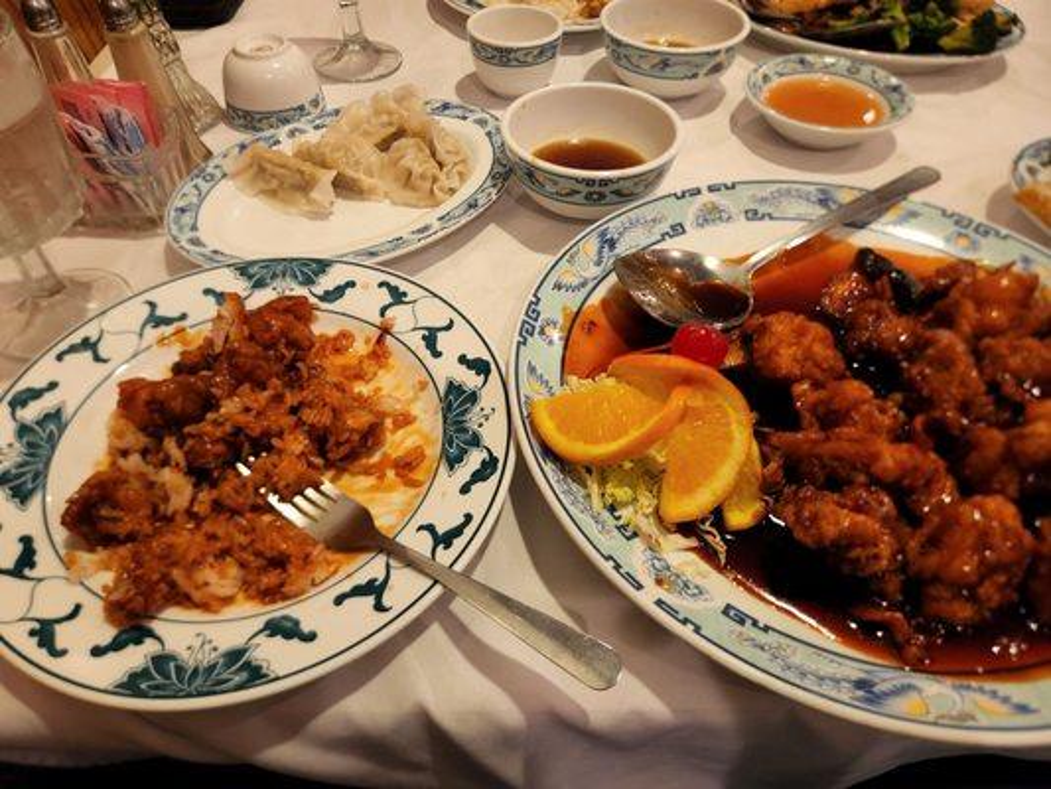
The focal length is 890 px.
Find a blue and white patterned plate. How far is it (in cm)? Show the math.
Position in the image: (351, 219)
Edges: (170, 231), (509, 172)
Size in the image = √((509 - 170)² + (231 - 172)²) = 344 px
True size ≈ 21.7 cm
Distance from the camera = focal length × true size / size in the image = 890 × 21.7 / 344 = 56.1 cm
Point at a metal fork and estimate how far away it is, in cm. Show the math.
Position in the image: (497, 606)
Edges: (237, 464), (620, 673)
Size in the image = √((620 - 237)² + (673 - 464)²) = 436 px
True size ≈ 17.9 cm
Distance from the camera = focal length × true size / size in the image = 890 × 17.9 / 436 = 36.5 cm
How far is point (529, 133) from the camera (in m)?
0.60
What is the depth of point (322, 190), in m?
0.57
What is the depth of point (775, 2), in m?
0.72
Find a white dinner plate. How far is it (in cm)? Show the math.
Position in the image: (718, 596)
Edges: (635, 206), (880, 726)
Size in the image = √((880 - 635)² + (726 - 206)²) = 575 px
True size ≈ 24.6 cm
Distance from the camera = focal length × true size / size in the image = 890 × 24.6 / 575 = 38.1 cm
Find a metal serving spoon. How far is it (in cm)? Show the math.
Position in the image: (732, 283)
Edges: (637, 302), (937, 180)
Size in the image = √((937 - 637)² + (302 - 180)²) = 324 px
True size ≈ 18.5 cm
Distance from the camera = focal length × true size / size in the image = 890 × 18.5 / 324 = 50.8 cm
